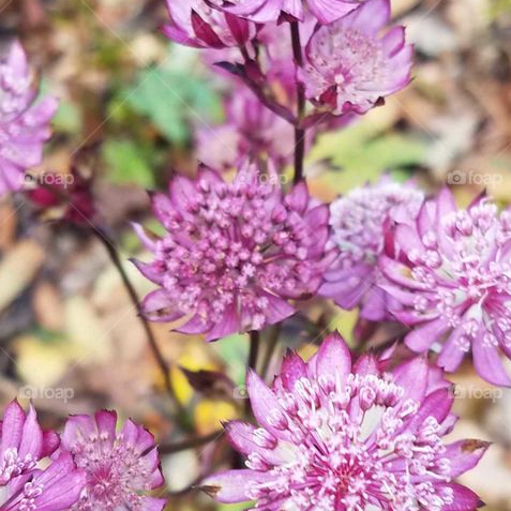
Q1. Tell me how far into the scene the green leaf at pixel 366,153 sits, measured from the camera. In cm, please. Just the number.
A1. 30.2

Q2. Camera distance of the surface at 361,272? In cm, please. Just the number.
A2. 19.8

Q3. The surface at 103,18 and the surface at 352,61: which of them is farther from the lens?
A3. surface at 103,18

